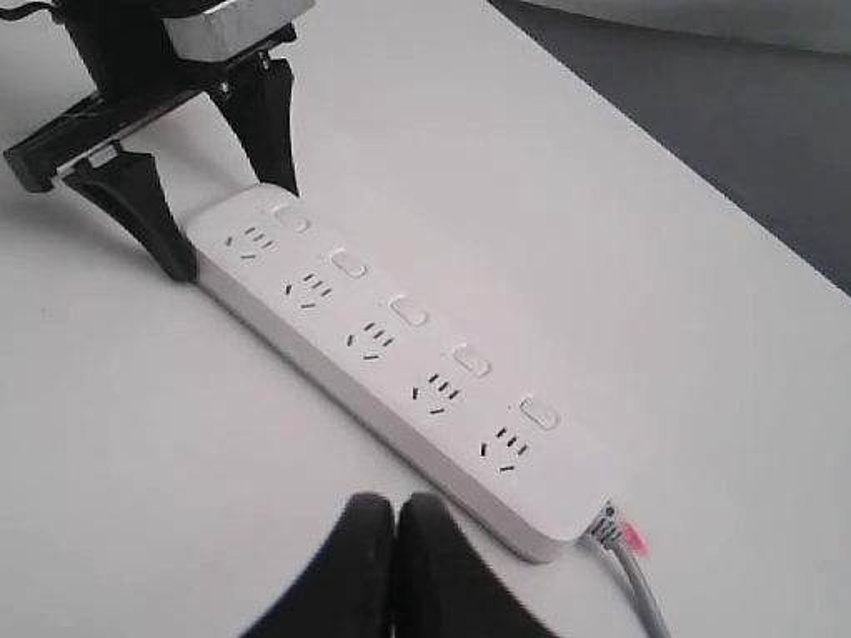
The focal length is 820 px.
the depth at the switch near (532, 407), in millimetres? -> 402 millimetres
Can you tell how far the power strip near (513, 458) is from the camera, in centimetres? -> 38 centimetres
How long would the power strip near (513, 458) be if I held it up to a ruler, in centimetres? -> 25 centimetres
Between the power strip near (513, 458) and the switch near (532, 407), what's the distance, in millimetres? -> 34 millimetres
